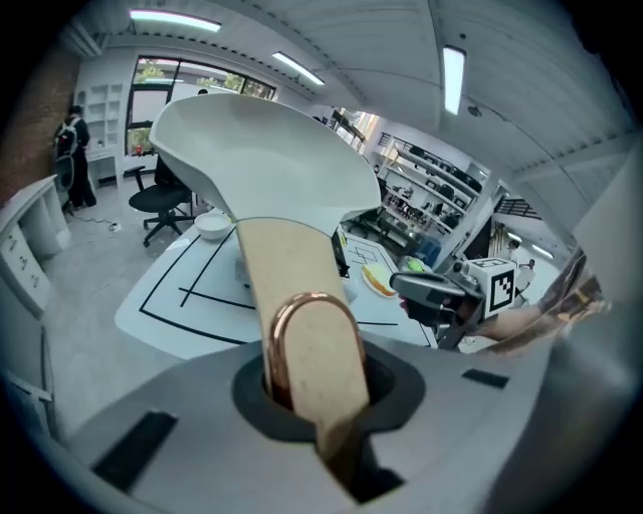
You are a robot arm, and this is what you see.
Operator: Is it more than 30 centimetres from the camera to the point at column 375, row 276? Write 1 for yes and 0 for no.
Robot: 1
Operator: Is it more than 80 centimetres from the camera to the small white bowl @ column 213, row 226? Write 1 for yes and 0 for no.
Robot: 0
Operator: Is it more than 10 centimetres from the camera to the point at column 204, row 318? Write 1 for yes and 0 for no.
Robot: 1
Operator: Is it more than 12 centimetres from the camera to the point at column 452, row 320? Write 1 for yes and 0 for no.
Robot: 1
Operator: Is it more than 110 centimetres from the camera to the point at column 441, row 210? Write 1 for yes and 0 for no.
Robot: 1
